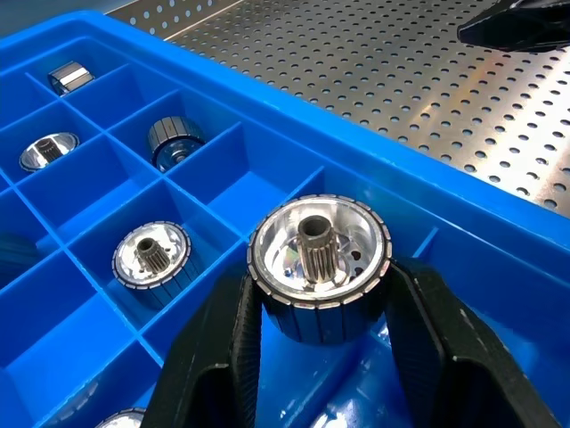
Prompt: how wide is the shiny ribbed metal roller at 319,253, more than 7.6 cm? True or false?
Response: False

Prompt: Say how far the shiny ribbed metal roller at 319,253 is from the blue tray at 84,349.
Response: From the shiny ribbed metal roller at 319,253 to the blue tray at 84,349 it is 13.4 cm.

